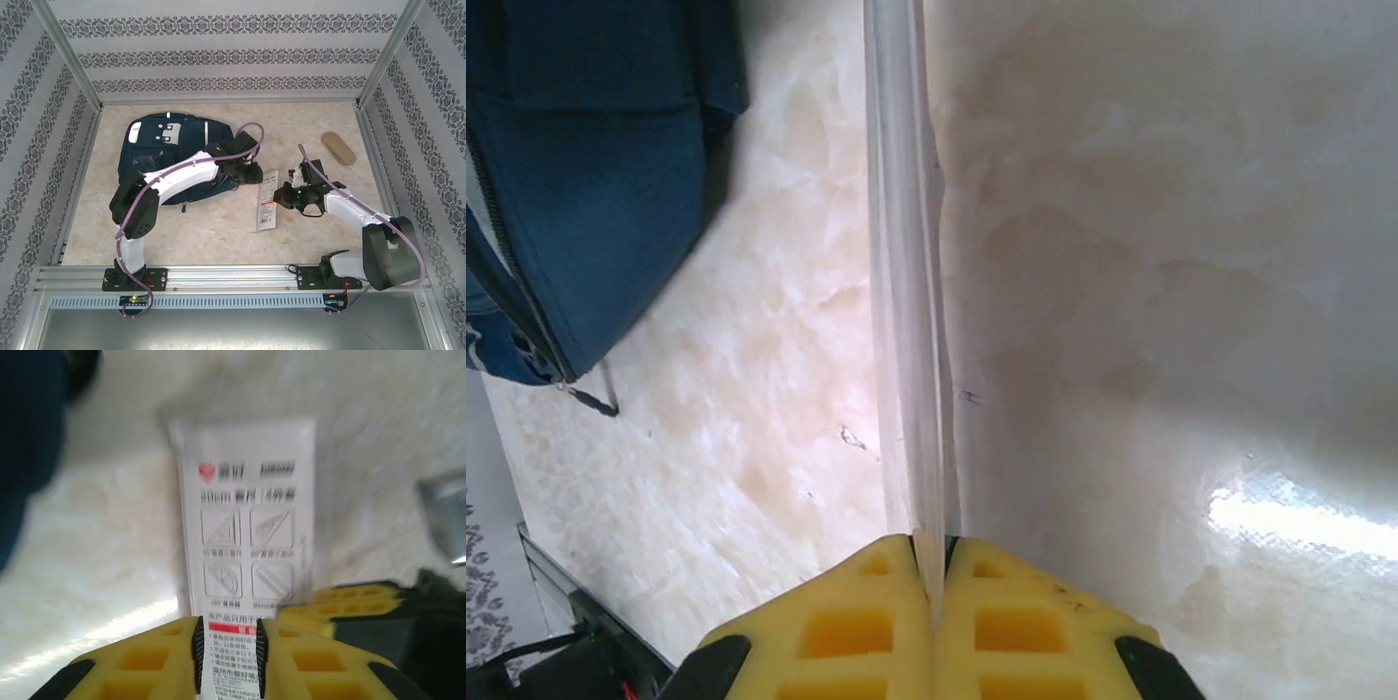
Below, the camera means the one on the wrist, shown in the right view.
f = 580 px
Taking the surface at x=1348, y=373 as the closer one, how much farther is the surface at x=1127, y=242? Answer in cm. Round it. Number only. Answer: 2
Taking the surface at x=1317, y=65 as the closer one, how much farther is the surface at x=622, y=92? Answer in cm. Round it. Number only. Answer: 7
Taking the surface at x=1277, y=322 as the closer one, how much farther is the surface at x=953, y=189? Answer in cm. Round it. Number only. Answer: 4
